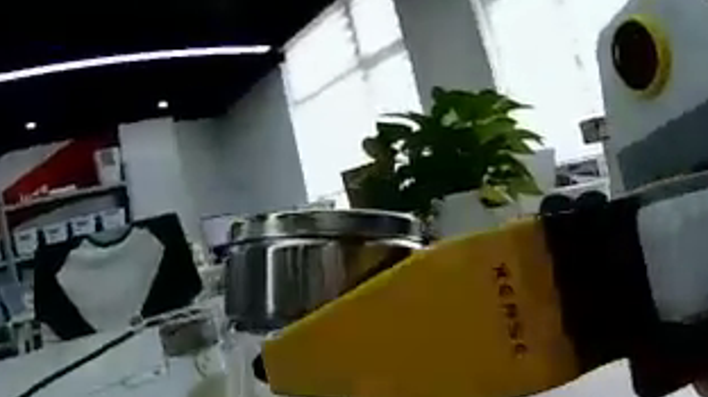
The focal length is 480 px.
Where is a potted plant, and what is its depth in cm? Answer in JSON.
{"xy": [448, 164], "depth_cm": 97.5}
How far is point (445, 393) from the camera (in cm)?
6.6
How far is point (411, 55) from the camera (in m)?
3.003
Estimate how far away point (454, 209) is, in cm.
94.0
